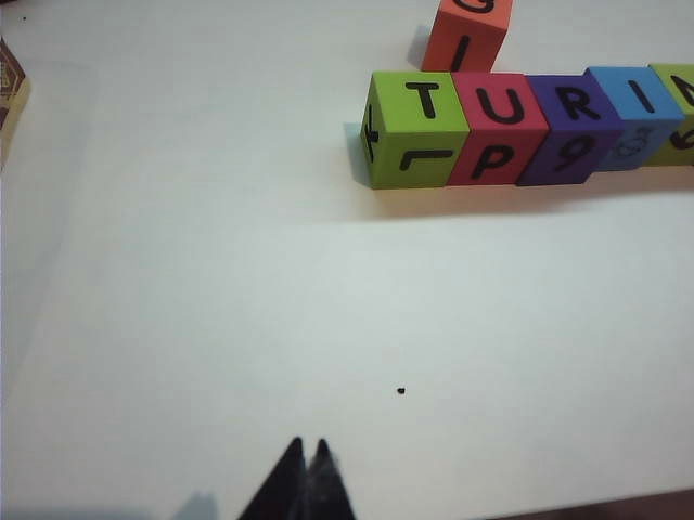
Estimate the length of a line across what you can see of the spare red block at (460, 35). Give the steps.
Actual size: about 5.2 cm
Opposite edges: (431, 35), (505, 35)
Size in pixels = 505 - 431 = 74 px
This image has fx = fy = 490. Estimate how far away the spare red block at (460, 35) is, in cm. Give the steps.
Distance from the camera = focal length * actual size / size in pixels = 490 * 5.2 / 74 = 34.4 cm
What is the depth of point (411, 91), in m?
0.294
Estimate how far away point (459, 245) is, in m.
0.302
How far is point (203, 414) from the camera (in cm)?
23.1
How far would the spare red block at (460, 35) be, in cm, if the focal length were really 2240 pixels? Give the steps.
Distance from the camera = focal length * actual size / size in pixels = 2240 * 5.2 / 74 = 157.4 cm
